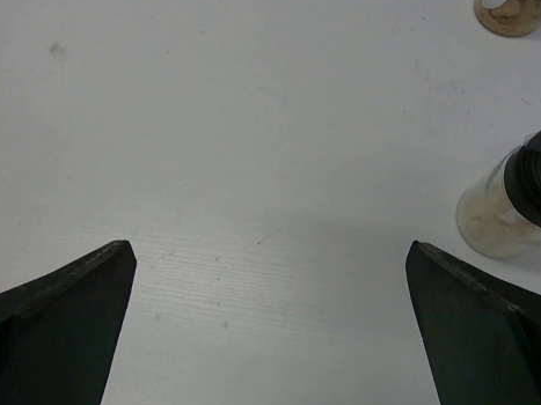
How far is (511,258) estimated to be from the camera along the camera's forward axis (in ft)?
1.171

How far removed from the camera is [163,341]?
345 millimetres

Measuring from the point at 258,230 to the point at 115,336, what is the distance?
9.34 inches

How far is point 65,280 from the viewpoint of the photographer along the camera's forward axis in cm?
10.6

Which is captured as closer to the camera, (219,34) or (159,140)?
(159,140)

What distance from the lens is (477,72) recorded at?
0.408 metres

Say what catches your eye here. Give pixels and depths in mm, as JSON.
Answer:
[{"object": "white table", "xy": [248, 85], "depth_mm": 409}]

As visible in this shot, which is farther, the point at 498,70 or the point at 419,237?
the point at 498,70

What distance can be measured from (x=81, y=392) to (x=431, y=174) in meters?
0.331

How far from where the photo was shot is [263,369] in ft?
1.107

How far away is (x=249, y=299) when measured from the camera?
35.3 centimetres

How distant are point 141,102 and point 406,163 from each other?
0.780 feet

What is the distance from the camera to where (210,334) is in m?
0.346

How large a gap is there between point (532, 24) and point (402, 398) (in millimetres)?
343

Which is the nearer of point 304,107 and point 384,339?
point 384,339

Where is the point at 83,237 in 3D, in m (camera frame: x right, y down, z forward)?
(-0.152, 0.029, 0.370)

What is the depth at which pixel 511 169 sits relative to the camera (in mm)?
280

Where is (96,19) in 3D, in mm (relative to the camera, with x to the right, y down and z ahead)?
(-170, -179, 435)
